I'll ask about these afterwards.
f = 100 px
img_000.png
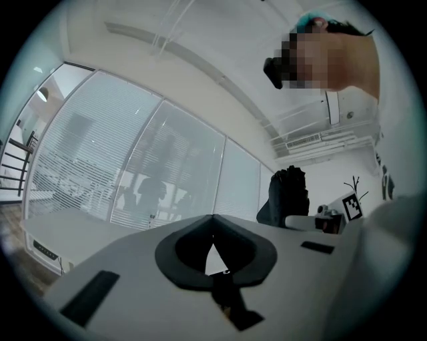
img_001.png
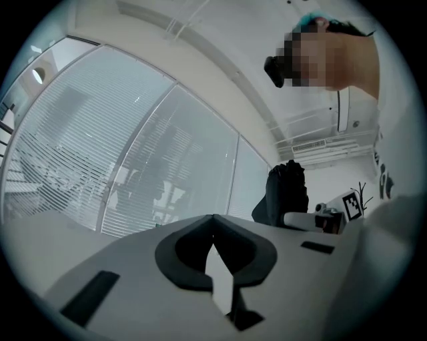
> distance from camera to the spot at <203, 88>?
106.8 centimeters
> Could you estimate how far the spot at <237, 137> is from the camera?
138.8 centimeters
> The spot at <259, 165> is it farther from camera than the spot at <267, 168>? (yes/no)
no
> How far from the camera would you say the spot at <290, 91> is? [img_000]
147.4 centimeters
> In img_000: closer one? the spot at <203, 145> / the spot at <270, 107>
the spot at <203, 145>
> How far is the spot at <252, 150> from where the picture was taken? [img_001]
163.6 centimeters
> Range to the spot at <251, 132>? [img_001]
170.9 centimeters
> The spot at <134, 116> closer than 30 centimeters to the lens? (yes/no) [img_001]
no
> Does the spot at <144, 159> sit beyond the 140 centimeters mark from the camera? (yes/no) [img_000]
no
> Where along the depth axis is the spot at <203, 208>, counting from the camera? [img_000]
113.3 centimeters
